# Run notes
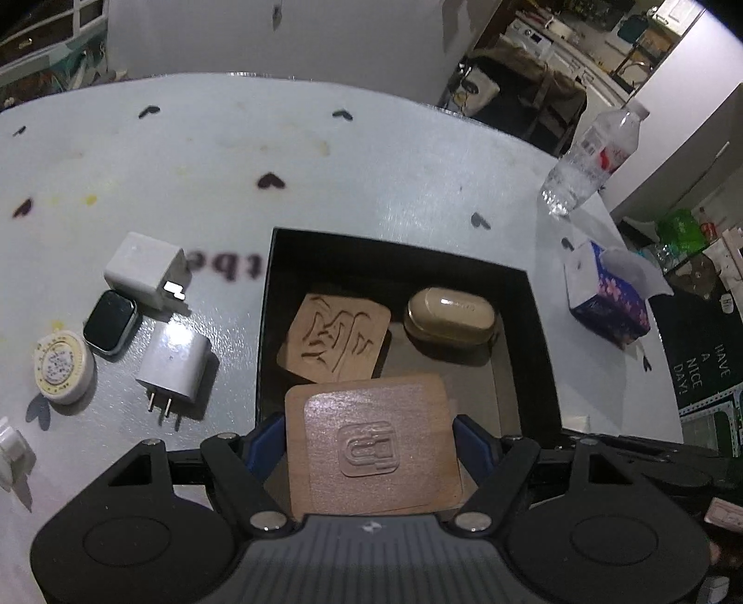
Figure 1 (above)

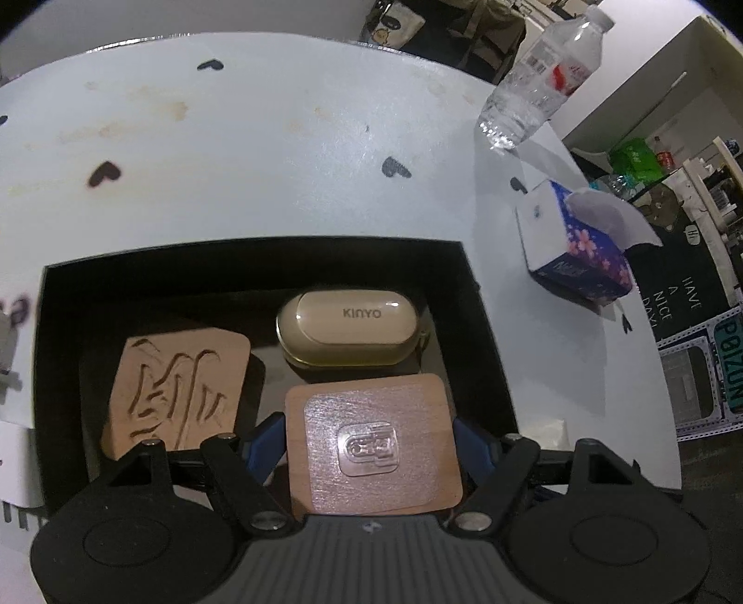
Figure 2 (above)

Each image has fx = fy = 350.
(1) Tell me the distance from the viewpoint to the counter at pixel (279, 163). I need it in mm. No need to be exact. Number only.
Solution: 224
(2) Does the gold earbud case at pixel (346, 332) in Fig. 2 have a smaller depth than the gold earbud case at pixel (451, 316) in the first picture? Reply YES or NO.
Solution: YES.
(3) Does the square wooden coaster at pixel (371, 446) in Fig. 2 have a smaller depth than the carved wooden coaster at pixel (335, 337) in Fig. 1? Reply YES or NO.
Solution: YES.
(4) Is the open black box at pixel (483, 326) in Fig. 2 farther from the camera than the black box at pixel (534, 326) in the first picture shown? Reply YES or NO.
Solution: NO.
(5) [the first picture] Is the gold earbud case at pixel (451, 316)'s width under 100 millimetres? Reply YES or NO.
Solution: YES.
